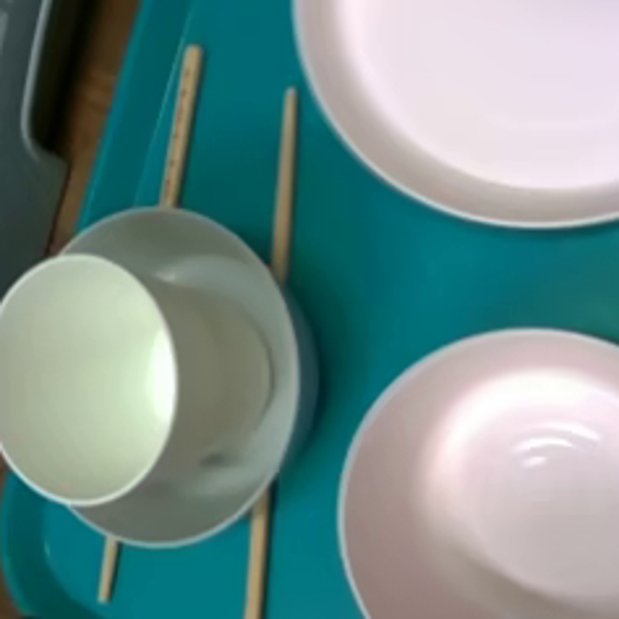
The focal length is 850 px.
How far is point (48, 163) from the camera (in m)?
0.377
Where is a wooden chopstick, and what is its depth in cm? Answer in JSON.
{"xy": [288, 121], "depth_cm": 33.6}
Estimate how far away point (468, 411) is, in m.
0.282
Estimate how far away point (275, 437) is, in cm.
29.3
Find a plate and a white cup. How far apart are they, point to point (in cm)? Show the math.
Plate: at (549, 500), depth ~ 28.0 cm
White cup: at (126, 359), depth ~ 25.5 cm
Offset across the image ~ 14.3 cm
Depth offset = 28.0 - 25.5 = 2.5 cm
Total distance = sqrt(offset across the image**2 + depth offset**2) = sqrt(14.3**2 + 2.5**2) = 14.5 cm
